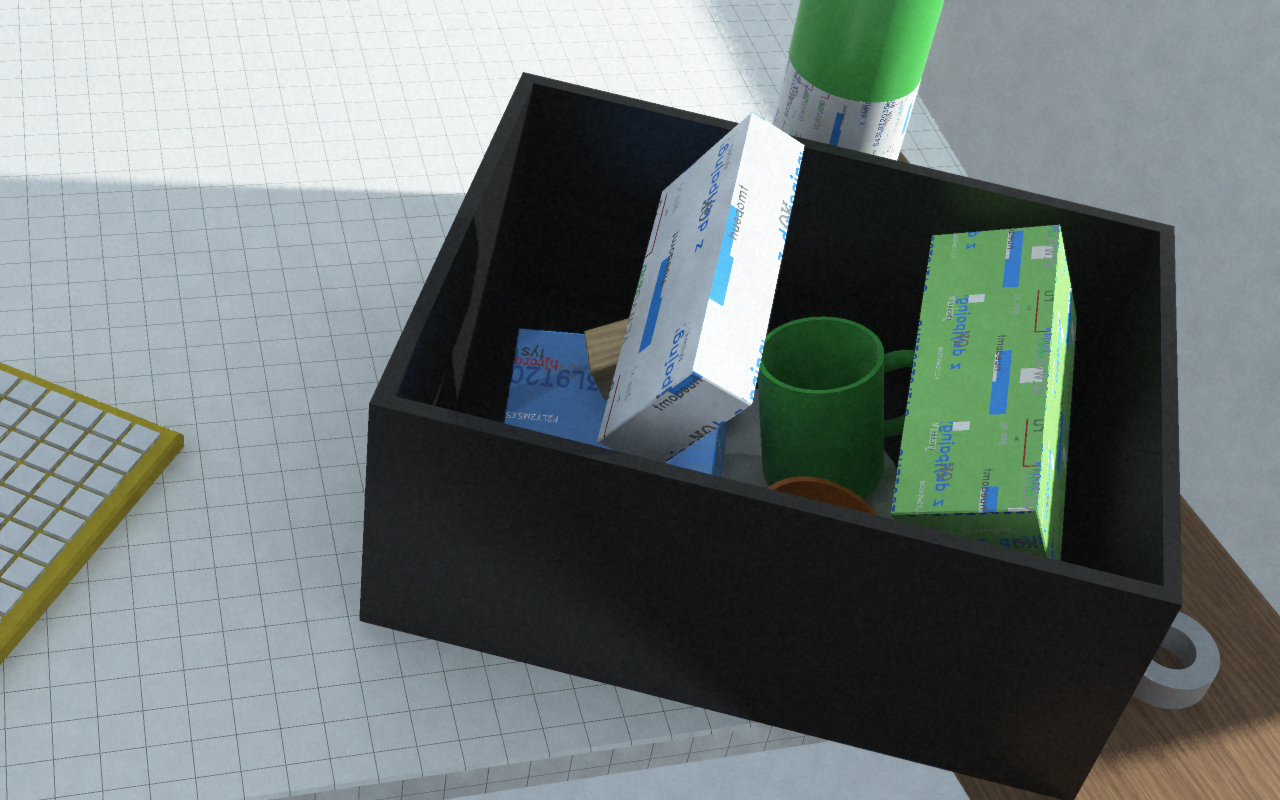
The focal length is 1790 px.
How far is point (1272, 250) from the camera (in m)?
1.59
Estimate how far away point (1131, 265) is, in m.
1.08
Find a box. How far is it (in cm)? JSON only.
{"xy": [991, 391], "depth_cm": 93.7}
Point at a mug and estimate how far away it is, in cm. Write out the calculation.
Position in the image: (830, 418)
Edge pixels: (819, 477), (842, 319)
Span in pixels = √((842 − 819)² + (477 − 319)²) = 160 px
True span ≈ 9.4 cm
Depth = focal length × true span / span in pixels = 1790 × 9.4 / 160 = 105.2 cm
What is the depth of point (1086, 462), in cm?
110.4
